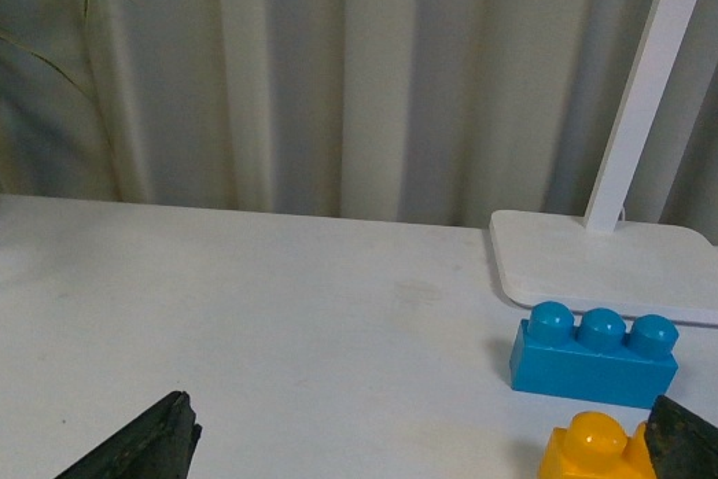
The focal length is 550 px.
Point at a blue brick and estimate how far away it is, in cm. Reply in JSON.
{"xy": [596, 357], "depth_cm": 34.1}
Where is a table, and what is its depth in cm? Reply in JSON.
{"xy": [268, 357], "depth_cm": 38.4}
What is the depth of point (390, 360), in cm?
38.9
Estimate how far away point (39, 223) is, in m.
0.537
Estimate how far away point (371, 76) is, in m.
0.545
